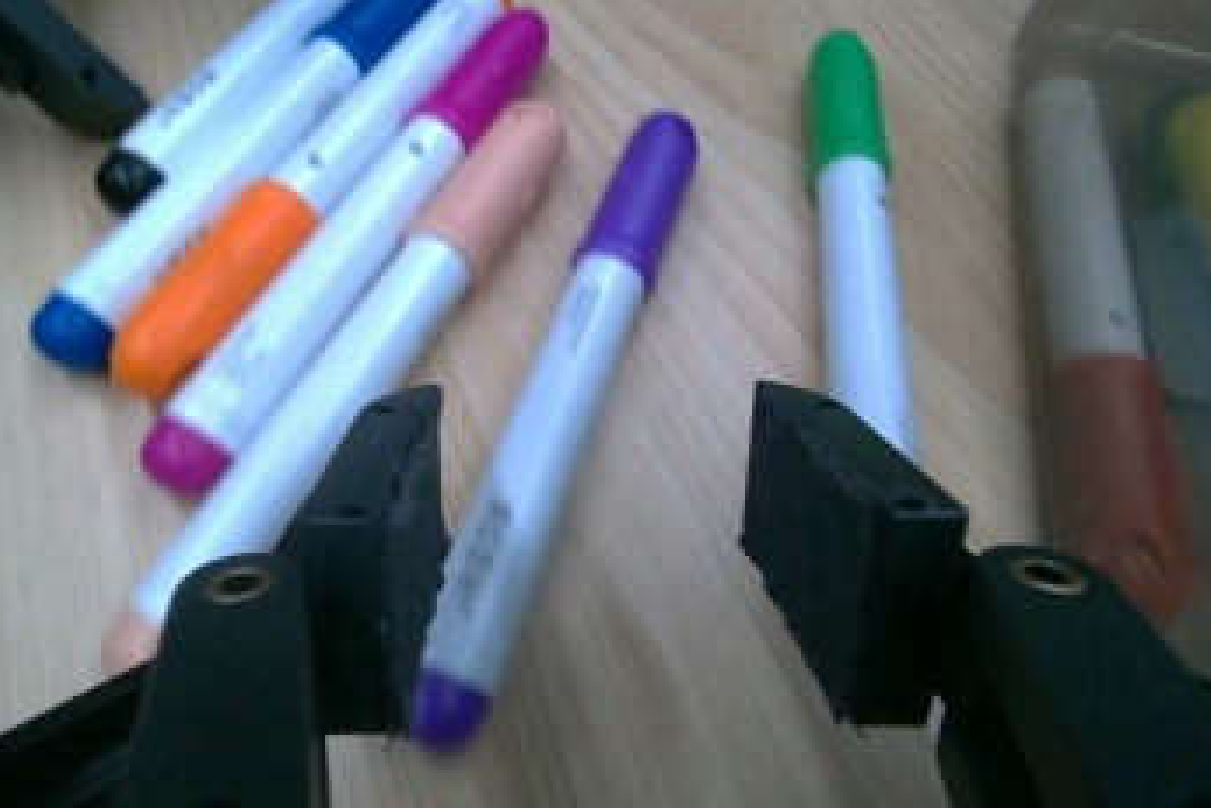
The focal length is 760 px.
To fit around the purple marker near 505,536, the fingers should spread 1.4 cm.
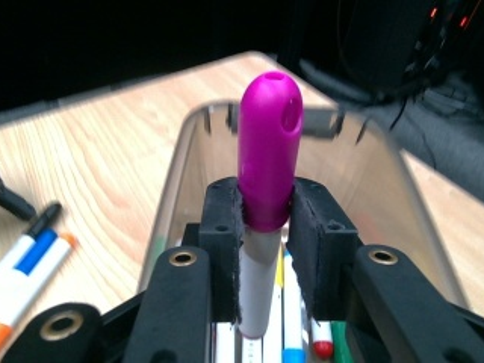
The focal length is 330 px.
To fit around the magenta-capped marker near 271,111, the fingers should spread 1.6 cm.
